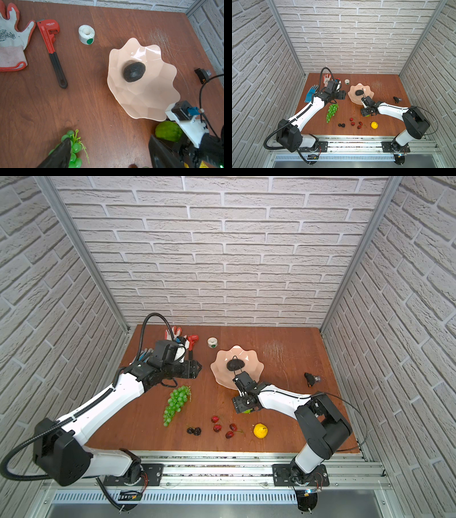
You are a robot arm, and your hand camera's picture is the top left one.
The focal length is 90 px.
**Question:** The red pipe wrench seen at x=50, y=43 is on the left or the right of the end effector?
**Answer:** For the red pipe wrench seen at x=50, y=43, it's left.

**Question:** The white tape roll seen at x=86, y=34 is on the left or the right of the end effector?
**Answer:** For the white tape roll seen at x=86, y=34, it's left.

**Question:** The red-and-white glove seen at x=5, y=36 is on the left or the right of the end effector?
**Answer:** For the red-and-white glove seen at x=5, y=36, it's left.

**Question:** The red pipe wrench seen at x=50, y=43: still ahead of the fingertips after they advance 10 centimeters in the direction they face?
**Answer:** yep

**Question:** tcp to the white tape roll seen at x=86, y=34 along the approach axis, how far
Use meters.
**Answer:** Roughly 0.320 meters ahead of the tips.

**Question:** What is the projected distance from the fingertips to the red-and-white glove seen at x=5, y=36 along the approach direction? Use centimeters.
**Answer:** About 24.0 centimeters, forward only.

